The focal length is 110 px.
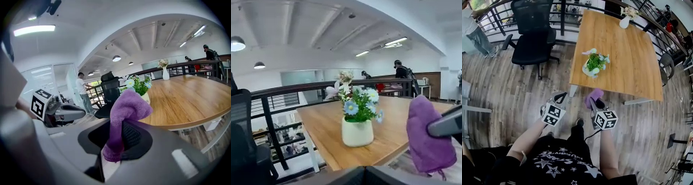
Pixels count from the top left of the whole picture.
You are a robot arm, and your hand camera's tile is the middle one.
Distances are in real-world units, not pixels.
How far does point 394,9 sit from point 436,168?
256.3 cm

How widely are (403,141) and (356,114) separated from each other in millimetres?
182

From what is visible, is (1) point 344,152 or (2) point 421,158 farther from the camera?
(1) point 344,152

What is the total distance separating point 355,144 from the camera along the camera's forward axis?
305 mm

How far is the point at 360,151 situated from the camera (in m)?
0.281

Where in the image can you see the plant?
(358, 116)

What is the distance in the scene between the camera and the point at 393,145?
0.946 ft

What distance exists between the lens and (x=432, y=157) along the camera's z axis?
13.8 cm

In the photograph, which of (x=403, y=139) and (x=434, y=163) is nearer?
(x=434, y=163)

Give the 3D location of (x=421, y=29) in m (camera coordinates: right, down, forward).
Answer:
(1.869, -1.714, 2.358)

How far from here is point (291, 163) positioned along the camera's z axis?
1.120 m

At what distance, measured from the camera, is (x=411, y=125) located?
0.607 ft

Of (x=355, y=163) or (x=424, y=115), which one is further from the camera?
(x=355, y=163)

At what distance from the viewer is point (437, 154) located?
0.134m

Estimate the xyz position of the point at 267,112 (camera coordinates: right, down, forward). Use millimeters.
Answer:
(-794, 176, 990)

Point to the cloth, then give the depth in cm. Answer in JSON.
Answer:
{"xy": [430, 135], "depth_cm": 14.9}

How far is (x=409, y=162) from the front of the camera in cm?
100.6

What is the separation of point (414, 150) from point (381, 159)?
100 millimetres

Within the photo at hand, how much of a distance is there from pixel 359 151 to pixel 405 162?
3.866ft
